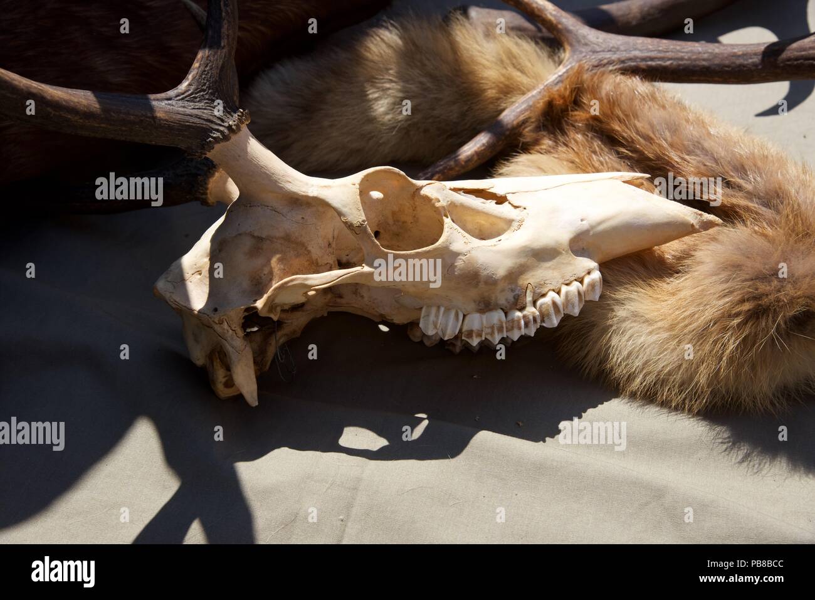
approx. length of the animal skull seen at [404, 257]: 37.0 centimeters
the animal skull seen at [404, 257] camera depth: 68.1 centimeters
